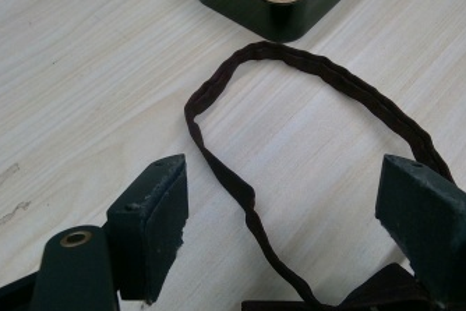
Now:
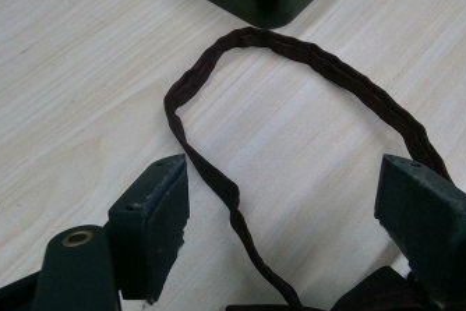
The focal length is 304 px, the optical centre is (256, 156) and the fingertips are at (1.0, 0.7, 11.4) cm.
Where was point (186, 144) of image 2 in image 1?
[204, 149]
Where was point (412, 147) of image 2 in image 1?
[418, 153]
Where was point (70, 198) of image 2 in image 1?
[95, 199]
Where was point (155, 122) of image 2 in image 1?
[175, 128]
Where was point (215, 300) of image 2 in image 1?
[231, 296]
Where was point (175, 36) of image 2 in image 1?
[193, 50]
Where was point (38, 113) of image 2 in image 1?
[66, 120]
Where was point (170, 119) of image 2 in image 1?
[190, 126]
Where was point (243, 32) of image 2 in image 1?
[258, 46]
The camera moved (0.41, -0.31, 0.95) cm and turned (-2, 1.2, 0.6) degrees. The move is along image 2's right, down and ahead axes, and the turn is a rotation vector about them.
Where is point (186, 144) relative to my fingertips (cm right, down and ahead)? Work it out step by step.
Match in image 1: (204, 149)
Lens distortion: small, but the parallax is too slight for a reliable depth
Depth: about 15.1 cm
Right of the camera = (x - centre x) * depth / focal length = (186 - 256) * 15.1 / 304 = -3.5 cm
Down from the camera = (y - centre y) * depth / focal length = (144 - 156) * 15.1 / 304 = -0.6 cm
From the fingertips = (right, down, depth) - fingertips = (-3.5, -0.6, 15.1) - (1.0, 0.7, 11.4) = (-4.5, -1.3, 3.7) cm
Is that point where the fingertips would close? no
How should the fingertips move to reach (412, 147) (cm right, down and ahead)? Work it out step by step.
Match in image 1: (418, 153)
Lens distortion: small
Corrected for the turn = (418, 153) rotated by (2, -1.2, -0.6) degrees = (410, 141)
Shift in y = 141 - 147 = -6 px, too small to triangulate
Depth: about 15.2 cm
Right of the camera = (x - centre x) * depth / focal length = (412 - 256) * 15.2 / 304 = 7.8 cm
Down from the camera = (y - centre y) * depth / focal length = (147 - 156) * 15.2 / 304 = -0.4 cm
From the fingertips = (right, down, depth) - fingertips = (7.8, -0.4, 15.2) - (1.0, 0.7, 11.4) = (6.8, -1.1, 3.8) cm
Is that point where the fingertips would close? no
